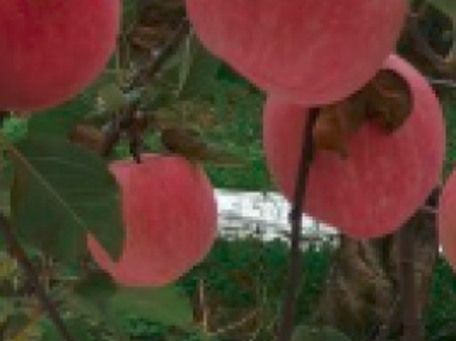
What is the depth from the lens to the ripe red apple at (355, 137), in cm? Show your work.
Opposite edges: (389, 57), (388, 235)
Actual span across the view ≈ 8.8 cm
Apparent span = √((389 − 388)² + (235 − 57)²) = 178 px
Focal length ≈ 1450 px
Distance = focal length × actual span ÷ apparent span = 1450 × 8.8 ÷ 178 = 71.7 cm
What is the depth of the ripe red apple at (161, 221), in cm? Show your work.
Opposite edges: (153, 153), (153, 288)
Actual span across the view ≈ 8.7 cm
Apparent span = 288 − 153 = 135 px
Distance = focal length × actual span ÷ apparent span = 1450 × 8.7 ÷ 135 = 93.4 cm
